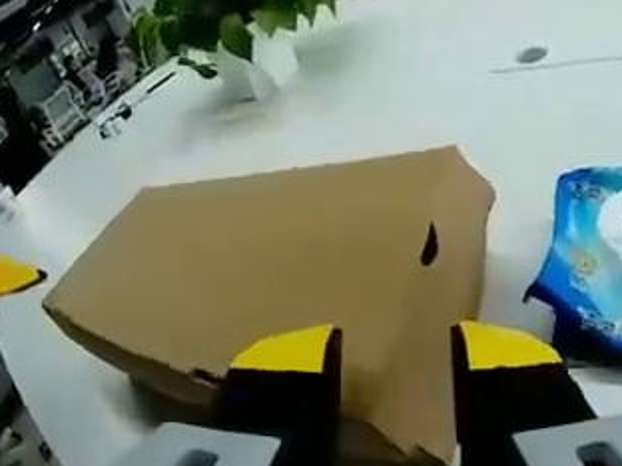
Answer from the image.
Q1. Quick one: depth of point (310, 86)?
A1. Roughly 64.5 centimetres.

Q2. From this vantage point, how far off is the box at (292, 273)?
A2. Roughly 19.3 centimetres.

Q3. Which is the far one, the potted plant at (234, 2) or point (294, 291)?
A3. Farther: the potted plant at (234, 2)

